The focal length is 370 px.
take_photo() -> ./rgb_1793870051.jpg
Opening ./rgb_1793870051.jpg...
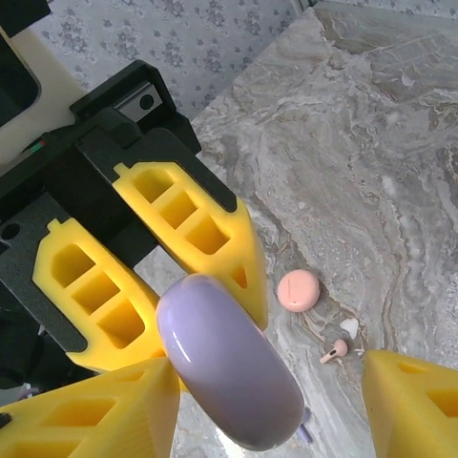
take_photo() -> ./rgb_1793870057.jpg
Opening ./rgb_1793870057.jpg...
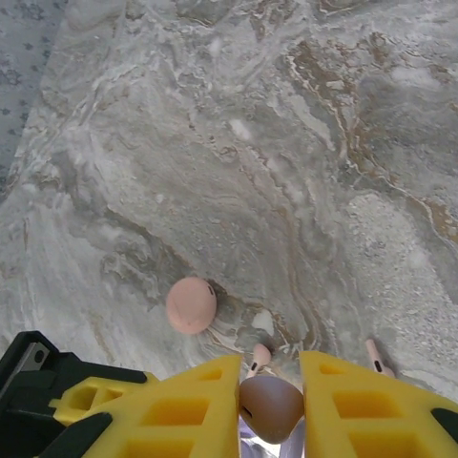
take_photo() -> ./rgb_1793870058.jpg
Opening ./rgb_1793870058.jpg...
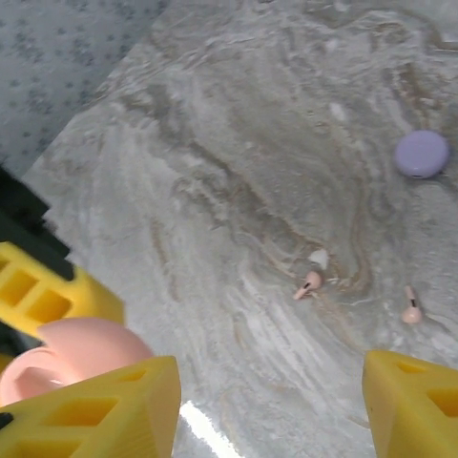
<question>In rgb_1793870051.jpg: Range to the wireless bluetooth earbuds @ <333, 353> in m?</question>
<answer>0.373 m</answer>
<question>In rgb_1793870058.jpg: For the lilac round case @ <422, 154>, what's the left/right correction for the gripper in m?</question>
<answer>0.148 m right</answer>
